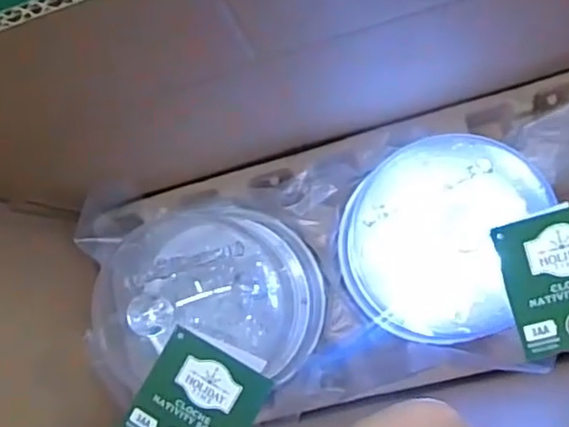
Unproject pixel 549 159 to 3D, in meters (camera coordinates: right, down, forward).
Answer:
(0.193, -0.039, 0.475)

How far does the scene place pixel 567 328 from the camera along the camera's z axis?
1.071ft

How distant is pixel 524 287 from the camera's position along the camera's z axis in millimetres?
329

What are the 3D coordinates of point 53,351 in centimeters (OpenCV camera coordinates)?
(-16.2, 9.7, 43.5)

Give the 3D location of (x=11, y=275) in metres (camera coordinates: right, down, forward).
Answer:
(-0.178, 0.041, 0.408)

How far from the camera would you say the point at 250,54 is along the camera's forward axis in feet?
1.70

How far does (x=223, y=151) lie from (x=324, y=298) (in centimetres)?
14.9

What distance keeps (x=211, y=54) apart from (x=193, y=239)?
0.478 feet

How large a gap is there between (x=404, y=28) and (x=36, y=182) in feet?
1.03

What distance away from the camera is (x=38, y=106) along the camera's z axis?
418 millimetres

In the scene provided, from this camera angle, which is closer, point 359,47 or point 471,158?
point 471,158

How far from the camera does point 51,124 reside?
1.414 ft

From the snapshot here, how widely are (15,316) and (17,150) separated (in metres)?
0.11

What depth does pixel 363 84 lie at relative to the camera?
552 mm

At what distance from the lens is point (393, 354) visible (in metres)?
0.50

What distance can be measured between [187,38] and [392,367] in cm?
29.6

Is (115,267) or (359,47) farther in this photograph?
(359,47)

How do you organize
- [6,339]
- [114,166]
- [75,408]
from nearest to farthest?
[6,339] → [75,408] → [114,166]

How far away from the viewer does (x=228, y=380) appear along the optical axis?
1.144 ft

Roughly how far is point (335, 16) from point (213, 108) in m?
0.12

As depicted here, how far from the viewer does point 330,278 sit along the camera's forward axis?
20.22 inches

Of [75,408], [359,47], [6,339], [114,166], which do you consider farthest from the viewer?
[359,47]
